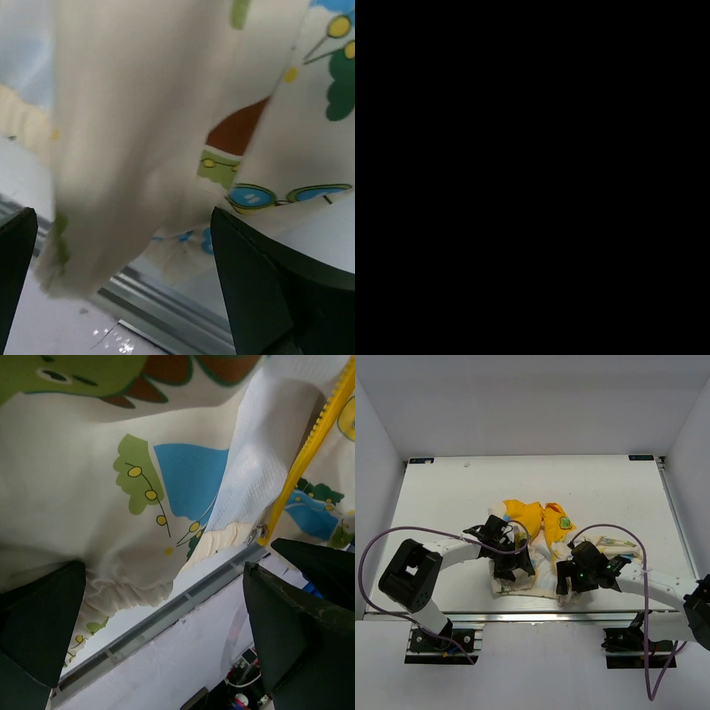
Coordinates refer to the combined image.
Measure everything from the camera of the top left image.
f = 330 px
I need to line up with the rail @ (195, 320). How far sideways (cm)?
4.2 right

